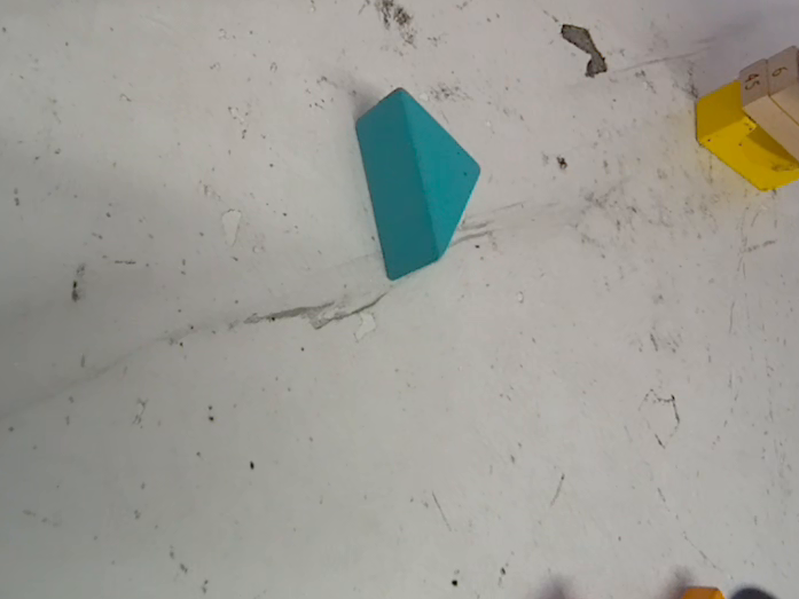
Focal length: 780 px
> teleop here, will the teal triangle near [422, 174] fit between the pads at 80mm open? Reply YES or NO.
YES.
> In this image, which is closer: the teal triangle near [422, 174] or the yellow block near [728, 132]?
That's the teal triangle.
